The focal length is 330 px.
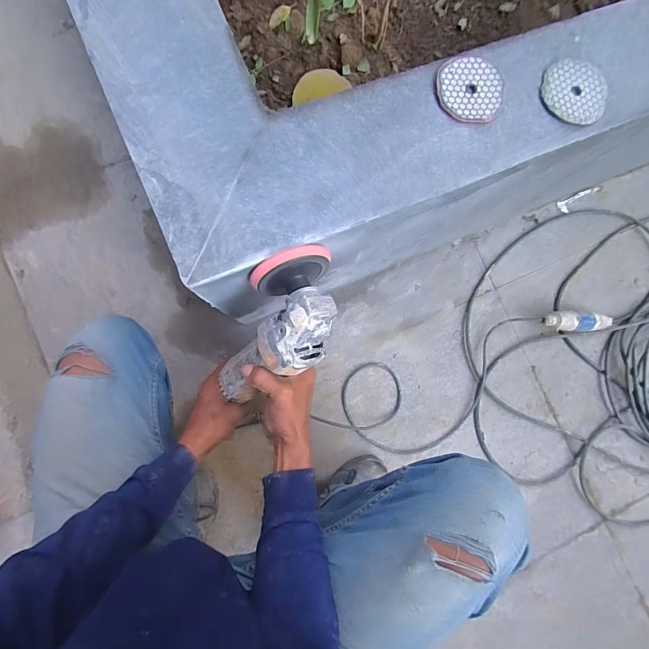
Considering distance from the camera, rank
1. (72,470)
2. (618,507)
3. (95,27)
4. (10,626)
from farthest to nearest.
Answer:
(618,507) → (72,470) → (95,27) → (10,626)

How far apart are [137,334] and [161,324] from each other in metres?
0.21

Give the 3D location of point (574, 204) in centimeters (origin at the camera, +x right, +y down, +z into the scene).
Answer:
(62.8, -30.1, 82.4)

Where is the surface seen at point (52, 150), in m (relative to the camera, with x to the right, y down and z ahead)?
(-0.597, -0.381, 0.718)

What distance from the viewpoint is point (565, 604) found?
0.72m

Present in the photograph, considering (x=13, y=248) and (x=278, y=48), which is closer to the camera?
(x=278, y=48)

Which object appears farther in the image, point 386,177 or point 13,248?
point 13,248

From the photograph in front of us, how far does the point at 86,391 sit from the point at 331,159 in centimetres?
43.3

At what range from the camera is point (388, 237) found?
47.7 cm

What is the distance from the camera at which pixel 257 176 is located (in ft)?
1.16

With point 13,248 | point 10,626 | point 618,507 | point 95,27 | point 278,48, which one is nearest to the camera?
point 10,626

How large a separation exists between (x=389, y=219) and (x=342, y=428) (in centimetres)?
48.9

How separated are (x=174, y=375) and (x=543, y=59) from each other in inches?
29.91

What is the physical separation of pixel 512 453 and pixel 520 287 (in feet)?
1.29

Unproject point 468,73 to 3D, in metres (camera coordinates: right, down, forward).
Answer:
(0.169, -0.293, 0.382)

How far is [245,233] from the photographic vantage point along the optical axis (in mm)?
347

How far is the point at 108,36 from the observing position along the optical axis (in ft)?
1.15

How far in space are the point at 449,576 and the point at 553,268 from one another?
0.76 meters

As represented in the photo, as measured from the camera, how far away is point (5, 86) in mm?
718

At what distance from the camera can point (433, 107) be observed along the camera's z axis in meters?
0.38

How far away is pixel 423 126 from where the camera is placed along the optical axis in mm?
376

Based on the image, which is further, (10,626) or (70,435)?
(70,435)

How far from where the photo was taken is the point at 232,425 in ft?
1.55
